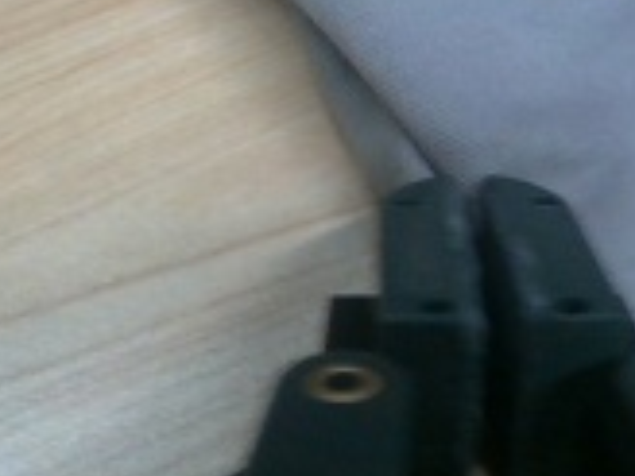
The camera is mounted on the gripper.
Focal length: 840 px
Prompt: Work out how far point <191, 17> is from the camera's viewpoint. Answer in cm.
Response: Its depth is about 13.9 cm.

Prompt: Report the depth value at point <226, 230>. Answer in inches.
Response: About 4.7 in.

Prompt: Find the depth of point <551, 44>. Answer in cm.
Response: 12.5 cm or so.

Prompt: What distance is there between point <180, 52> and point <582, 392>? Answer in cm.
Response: Around 8.7 cm.

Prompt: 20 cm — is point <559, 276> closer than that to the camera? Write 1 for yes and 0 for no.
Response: 1

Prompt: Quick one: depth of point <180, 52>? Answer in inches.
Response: Looks like 5.3 in.

